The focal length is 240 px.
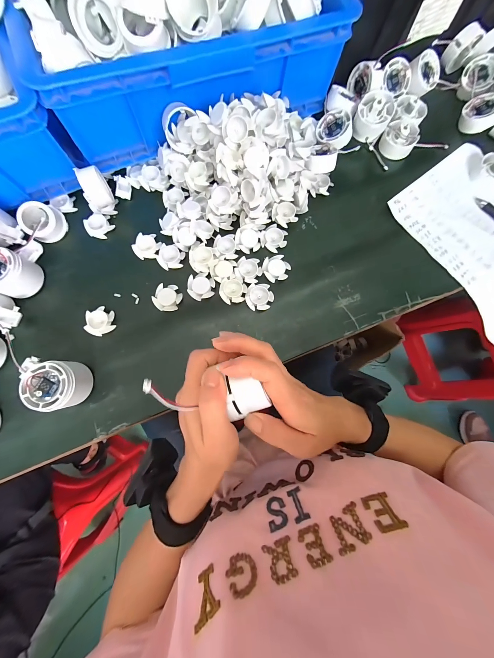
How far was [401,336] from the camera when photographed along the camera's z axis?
0.821 m

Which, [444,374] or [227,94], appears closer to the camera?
[227,94]

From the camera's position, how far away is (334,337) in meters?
0.351

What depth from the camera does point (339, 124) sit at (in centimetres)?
37.8

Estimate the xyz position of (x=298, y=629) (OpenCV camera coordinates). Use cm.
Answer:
(3.0, 17.4, 13.8)

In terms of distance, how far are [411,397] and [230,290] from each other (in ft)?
3.477

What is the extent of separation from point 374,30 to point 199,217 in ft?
1.243

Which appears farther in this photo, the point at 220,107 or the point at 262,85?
the point at 262,85

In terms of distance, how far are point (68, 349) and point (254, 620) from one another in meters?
0.361

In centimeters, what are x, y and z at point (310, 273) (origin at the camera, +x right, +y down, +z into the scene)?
(9.9, -8.6, 36.7)

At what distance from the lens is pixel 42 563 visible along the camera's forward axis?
1.567 ft

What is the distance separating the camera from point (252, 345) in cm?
21.3

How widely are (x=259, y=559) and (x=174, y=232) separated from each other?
383 millimetres

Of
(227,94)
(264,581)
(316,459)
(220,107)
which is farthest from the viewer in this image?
(227,94)

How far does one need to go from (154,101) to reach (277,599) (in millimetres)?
546

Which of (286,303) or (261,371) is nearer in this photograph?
(261,371)

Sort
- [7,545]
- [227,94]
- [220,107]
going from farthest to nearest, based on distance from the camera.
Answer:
[7,545] → [227,94] → [220,107]

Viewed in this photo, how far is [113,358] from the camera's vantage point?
339 mm

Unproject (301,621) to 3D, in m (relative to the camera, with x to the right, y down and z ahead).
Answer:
(0.032, 0.173, 0.141)

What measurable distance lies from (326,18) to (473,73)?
11.92 inches

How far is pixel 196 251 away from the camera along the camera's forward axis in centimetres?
35.1

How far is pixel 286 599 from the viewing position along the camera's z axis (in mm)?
151

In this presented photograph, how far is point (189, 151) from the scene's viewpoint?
1.198ft
